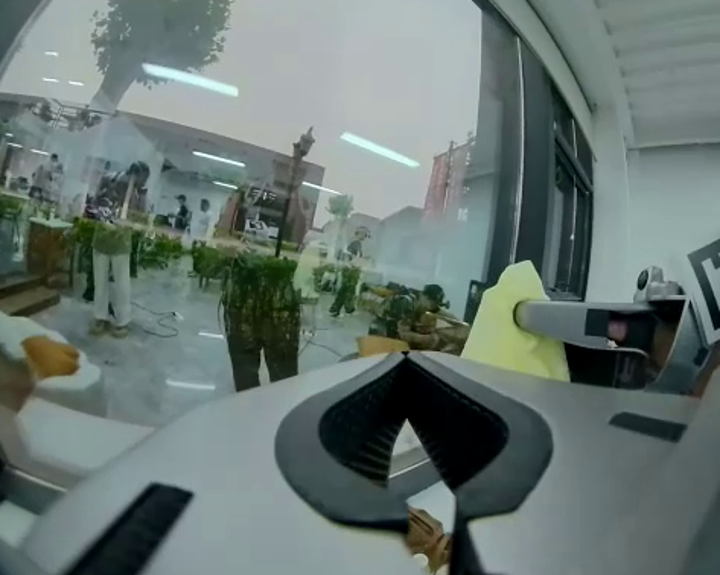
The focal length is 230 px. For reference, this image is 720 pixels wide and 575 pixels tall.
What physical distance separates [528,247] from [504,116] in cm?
65.7

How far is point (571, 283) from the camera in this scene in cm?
104.7

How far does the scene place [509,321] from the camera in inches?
6.51

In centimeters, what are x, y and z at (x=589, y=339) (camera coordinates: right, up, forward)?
(15.2, -4.4, 11.1)

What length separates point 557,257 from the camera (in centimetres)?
97.0

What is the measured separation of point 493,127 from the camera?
80.2 cm

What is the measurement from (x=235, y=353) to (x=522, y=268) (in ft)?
2.190

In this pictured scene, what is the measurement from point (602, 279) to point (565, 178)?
29.89 inches

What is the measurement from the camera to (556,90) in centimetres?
61.1

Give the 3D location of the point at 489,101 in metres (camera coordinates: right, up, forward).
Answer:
(0.603, 0.888, 0.760)

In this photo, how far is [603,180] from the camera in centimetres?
93.0

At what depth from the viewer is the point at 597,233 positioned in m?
1.024

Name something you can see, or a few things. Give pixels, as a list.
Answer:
- yellow cloth (503, 343)

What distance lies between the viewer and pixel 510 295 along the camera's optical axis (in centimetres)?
16.7

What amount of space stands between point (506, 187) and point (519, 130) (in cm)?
28.5
